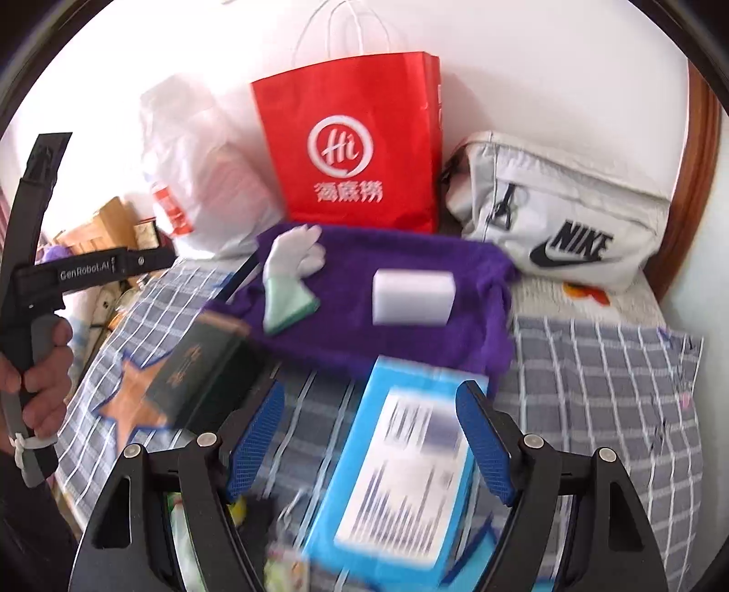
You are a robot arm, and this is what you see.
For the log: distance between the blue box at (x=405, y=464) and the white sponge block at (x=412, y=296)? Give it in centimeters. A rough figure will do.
16 centimeters
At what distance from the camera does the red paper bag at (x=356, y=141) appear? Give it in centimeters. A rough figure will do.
30 centimeters
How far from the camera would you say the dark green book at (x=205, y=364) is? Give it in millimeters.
222 millimeters
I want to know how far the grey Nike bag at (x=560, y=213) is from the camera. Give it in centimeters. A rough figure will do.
27 centimeters
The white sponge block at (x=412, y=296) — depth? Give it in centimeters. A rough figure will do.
27 centimeters
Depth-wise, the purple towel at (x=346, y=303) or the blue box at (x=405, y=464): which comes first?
the blue box
